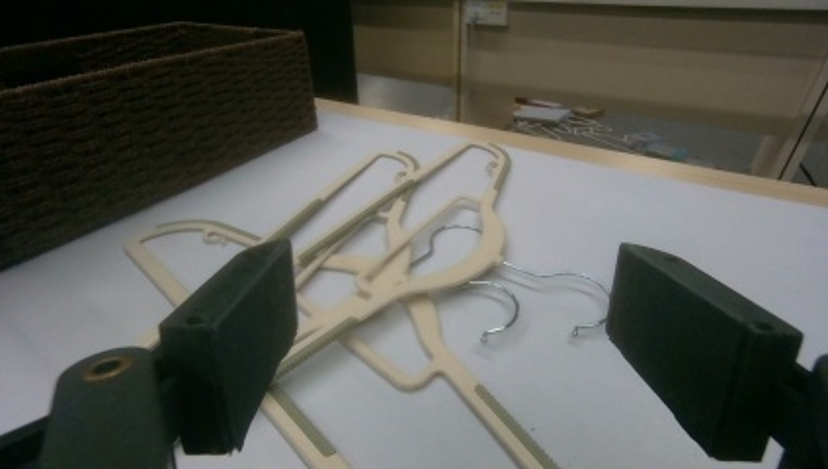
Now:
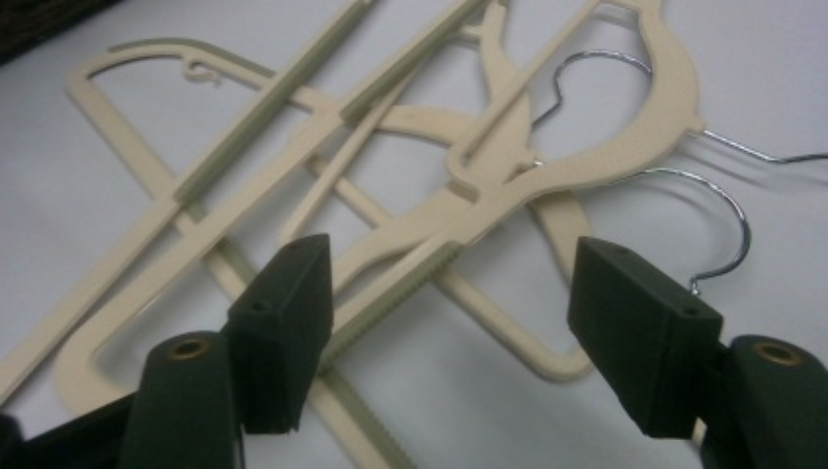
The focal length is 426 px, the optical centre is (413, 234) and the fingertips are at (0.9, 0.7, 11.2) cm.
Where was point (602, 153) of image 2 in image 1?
[446, 274]
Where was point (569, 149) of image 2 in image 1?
[429, 272]
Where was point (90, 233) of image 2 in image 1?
[129, 327]
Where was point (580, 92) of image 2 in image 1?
[445, 247]
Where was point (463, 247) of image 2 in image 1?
[358, 320]
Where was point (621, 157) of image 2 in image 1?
[456, 274]
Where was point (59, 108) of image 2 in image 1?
[118, 259]
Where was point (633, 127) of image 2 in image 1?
[465, 259]
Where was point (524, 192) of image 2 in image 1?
[398, 292]
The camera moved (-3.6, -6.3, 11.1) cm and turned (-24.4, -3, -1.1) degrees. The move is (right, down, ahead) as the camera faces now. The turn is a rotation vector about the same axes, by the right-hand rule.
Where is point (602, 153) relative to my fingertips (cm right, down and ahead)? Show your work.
Match in image 1: (446, 274)
Lens distortion: small
With the camera's turn undone = (446, 274) rotated by (24.4, 3, 1.1) degrees = (472, 88)
Disparity in x = 472 − 602 = -130 px
Pixels from centre = 472 − 413 = 59 px
Depth = (focal length × move right − pixels from centre × move ahead) ÷ disparity = (426 × (-3.6) − 59 × 11.1) ÷ (-130) = (-1533.6 − 654.9) ÷ (-130) = -2188.5 ÷ (-130) = 16.8 cm
Right of the camera = (x − centre x) × depth ÷ focal length = (602 − 413) × 16.8 ÷ 426 = 7.5 cm
Down from the camera = (y − centre y) × depth ÷ focal length = (153 − 234) × 16.8 ÷ 426 = -3.2 cm
From the fingertips = (right, down, depth) − fingertips = (7.5, -3.2, 16.8) − (0.9, 0.7, 11.2) = (6.6, -3.9, 5.6) cm
Between the fingers? no
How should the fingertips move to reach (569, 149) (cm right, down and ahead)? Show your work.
Match in image 1: (429, 272)
Lens distortion: small
With the camera's turn undone = (429, 272) rotated by (24.4, 3, 1.1) degrees = (454, 85)
Disparity in x = 454 − 569 = -115 px
Pixels from centre = 454 − 413 = 41 px
Depth = (focal length × move right − pixels from centre × move ahead) ÷ disparity = (426 × (-3.6) − 41 × 11.1) ÷ (-115) = (-1533.6 − 455.1) ÷ (-115) = -1988.7 ÷ (-115) = 17.3 cm
Right of the camera = (x − centre x) × depth ÷ focal length = (569 − 413) × 17.3 ÷ 426 = 6.3 cm
Down from the camera = (y − centre y) × depth ÷ focal length = (149 − 234) × 17.3 ÷ 426 = -3.5 cm
From the fingertips = (right, down, depth) − fingertips = (6.3, -3.5, 17.3) − (0.9, 0.7, 11.2) = (5.4, -4.2, 6.1) cm
Between the fingers? no
